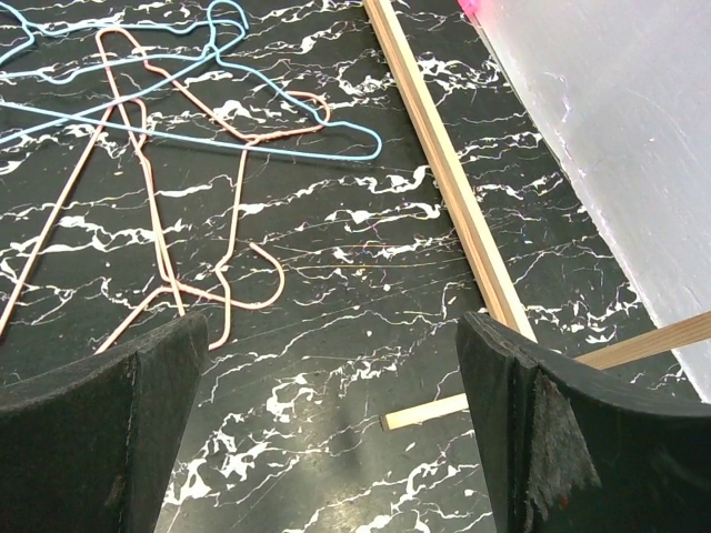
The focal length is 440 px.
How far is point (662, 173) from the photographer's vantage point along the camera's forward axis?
41.6 cm

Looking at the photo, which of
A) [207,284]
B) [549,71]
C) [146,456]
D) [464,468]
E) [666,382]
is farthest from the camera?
[549,71]

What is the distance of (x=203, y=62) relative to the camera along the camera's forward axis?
0.49 m

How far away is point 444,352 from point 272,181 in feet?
0.79

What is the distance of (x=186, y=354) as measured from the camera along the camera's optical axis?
12.8 cm

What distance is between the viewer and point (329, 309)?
0.40 metres

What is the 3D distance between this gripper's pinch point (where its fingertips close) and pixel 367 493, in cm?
25.6

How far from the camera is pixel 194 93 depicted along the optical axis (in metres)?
0.48

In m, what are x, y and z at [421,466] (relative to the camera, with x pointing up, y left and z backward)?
(-0.163, -0.054, -0.361)

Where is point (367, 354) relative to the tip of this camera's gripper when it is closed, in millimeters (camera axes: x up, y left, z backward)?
(-59, -18, -242)

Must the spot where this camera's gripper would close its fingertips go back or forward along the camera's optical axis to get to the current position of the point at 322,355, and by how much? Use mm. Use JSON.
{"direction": "forward", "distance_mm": 236}

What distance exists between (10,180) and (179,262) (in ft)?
0.60

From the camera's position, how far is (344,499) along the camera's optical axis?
1.129 ft

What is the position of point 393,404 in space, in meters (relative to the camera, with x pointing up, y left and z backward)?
(-0.116, -0.032, -0.378)

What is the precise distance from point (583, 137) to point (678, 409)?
512 millimetres

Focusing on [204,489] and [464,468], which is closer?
[204,489]

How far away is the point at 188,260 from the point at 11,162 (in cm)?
20.1

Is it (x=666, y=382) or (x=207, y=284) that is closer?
(x=207, y=284)

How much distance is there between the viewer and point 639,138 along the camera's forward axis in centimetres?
43.0

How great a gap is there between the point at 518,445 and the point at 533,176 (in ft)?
1.50

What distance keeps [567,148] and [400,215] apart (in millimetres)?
231

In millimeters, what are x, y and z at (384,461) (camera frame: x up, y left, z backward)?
(-157, -24, -359)

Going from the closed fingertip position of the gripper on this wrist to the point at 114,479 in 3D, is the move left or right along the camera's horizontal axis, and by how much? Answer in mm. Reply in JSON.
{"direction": "left", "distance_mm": 41}

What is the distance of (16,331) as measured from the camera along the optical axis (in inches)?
14.10

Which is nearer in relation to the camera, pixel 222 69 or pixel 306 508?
pixel 306 508

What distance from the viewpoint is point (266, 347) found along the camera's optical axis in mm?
382

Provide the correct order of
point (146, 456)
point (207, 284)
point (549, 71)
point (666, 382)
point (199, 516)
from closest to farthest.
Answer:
1. point (146, 456)
2. point (199, 516)
3. point (207, 284)
4. point (666, 382)
5. point (549, 71)
